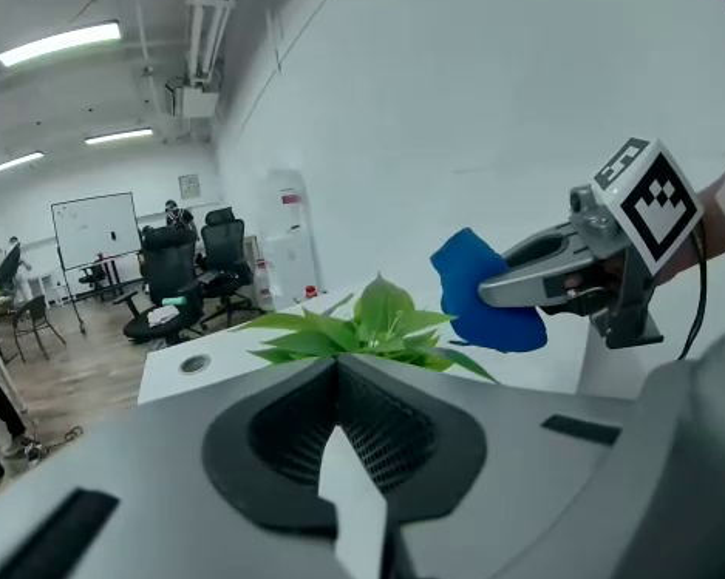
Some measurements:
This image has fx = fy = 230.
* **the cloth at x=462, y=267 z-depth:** 22.9 centimetres
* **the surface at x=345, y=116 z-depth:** 91.2 centimetres
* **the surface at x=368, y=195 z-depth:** 100.4 centimetres
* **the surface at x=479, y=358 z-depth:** 41.9 centimetres
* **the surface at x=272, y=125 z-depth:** 145.4 centimetres
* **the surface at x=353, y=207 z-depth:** 111.2 centimetres
